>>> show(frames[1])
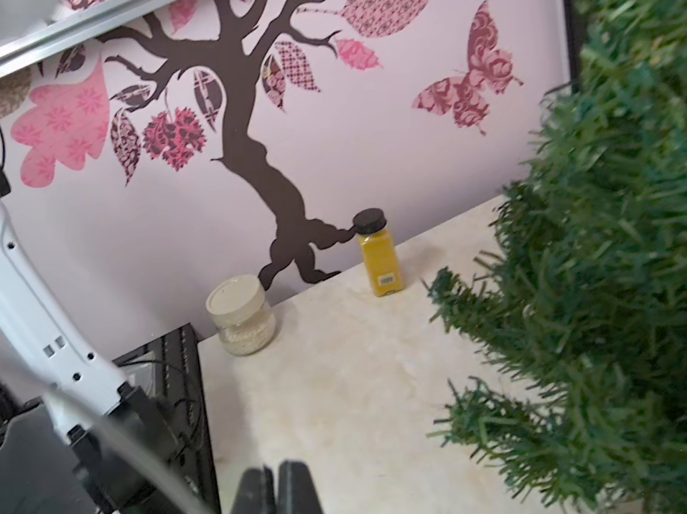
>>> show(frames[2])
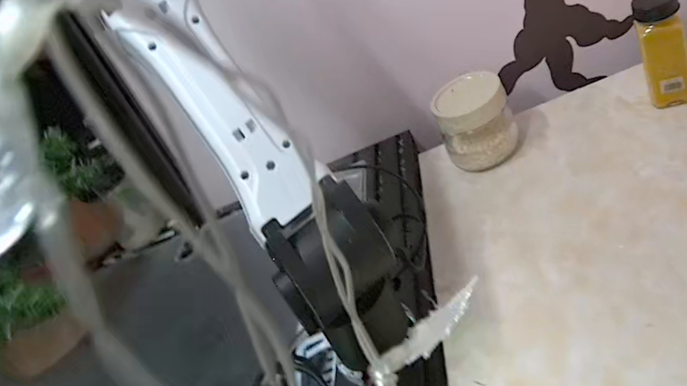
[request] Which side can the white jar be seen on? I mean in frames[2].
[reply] Right
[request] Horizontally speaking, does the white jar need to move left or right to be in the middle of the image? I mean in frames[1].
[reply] Right
